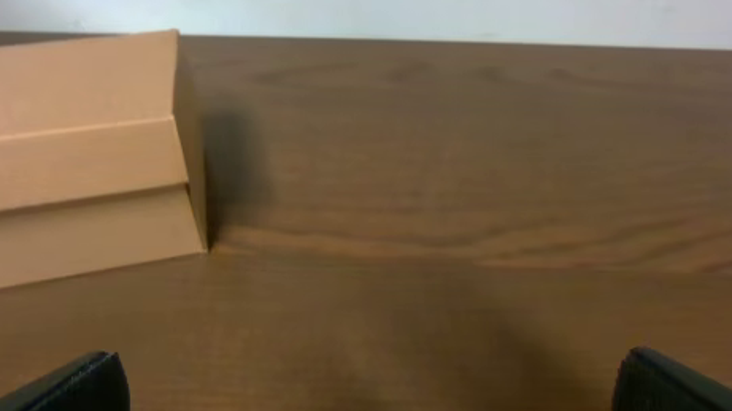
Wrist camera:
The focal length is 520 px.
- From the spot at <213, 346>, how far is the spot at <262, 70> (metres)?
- 0.338 metres
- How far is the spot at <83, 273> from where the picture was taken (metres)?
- 0.321 metres
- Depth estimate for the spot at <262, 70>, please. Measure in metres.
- 0.537 metres
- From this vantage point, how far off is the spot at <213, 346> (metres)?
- 0.281 metres
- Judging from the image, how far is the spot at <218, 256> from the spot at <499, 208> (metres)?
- 0.197 metres
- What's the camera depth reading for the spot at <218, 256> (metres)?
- 0.333 metres
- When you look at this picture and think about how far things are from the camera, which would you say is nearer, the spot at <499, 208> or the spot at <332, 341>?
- The spot at <332, 341>
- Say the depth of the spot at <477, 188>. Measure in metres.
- 0.387 metres
